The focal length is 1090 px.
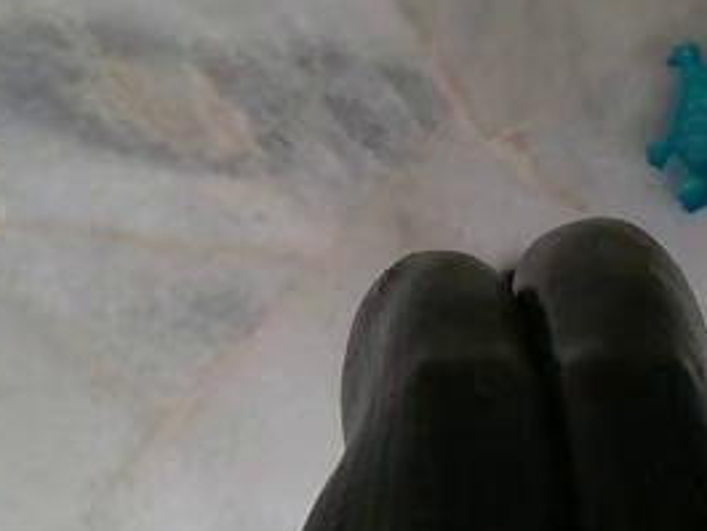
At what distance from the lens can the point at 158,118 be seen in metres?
0.666

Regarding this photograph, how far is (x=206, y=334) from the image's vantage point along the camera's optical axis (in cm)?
66.0

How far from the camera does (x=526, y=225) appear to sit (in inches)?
25.24

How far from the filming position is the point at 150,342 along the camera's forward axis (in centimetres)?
66.4

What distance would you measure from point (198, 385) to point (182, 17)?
22.2cm

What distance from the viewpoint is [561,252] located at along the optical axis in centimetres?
9.0

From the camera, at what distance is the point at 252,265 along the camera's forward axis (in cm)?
66.0

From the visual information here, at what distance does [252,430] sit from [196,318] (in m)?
0.075

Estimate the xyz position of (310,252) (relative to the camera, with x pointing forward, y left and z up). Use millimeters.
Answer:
(655, 25, 8)

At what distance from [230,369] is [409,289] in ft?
1.890

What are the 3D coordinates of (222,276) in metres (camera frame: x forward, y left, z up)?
(0.662, 0.077, -0.006)

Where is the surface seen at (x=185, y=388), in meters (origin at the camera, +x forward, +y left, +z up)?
(0.662, 0.099, -0.073)

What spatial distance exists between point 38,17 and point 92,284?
0.542 feet

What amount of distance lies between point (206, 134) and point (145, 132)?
37 millimetres

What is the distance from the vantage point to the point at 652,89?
634 millimetres

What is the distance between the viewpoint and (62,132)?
2.205 feet

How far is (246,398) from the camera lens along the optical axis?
0.659m
